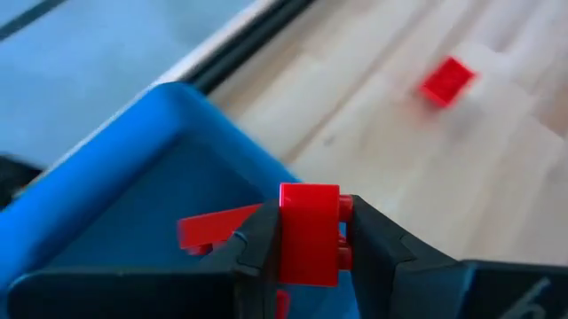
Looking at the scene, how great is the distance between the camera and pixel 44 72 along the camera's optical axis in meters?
1.217

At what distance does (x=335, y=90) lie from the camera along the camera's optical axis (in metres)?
0.268

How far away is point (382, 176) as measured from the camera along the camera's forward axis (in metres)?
0.245

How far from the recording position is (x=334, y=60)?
27.8cm

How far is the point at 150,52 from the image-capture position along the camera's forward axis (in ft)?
4.201

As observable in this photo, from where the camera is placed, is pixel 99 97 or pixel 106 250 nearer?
pixel 106 250

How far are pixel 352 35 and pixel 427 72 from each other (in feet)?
0.270

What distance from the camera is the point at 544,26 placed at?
312mm

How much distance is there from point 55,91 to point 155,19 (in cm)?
54.1

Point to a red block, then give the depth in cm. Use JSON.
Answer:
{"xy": [309, 232], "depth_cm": 9.2}

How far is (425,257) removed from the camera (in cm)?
6.5

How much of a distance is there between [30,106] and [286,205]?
151.3 cm

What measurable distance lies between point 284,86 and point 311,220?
0.195 m

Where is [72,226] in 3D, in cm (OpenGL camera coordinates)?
(-15.2, -4.6, -20.2)

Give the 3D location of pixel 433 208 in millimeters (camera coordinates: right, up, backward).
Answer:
(123, -39, -239)

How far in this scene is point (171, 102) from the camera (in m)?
0.196

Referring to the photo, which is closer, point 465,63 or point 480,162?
point 480,162

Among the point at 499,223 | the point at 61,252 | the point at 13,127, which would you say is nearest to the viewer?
the point at 61,252
